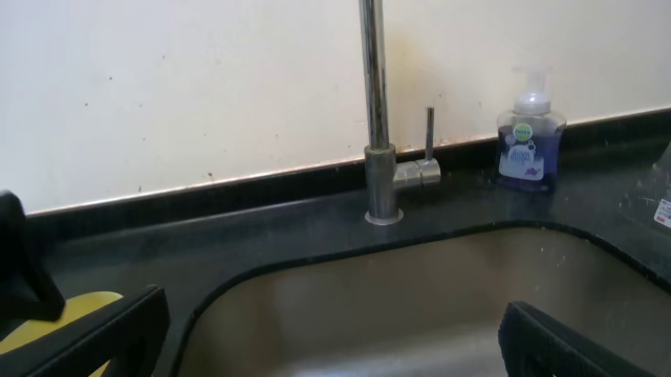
Query: I need the approach-axis distance from the fingertips to the faucet @ <372, 116>. Report lengths in centimeters.
Result: 31.9 centimeters
Query: What's the left-right separation from the fingertips to the faucet @ <372, 116>? Report lengths in centimeters.
Result: 3.9 centimeters right
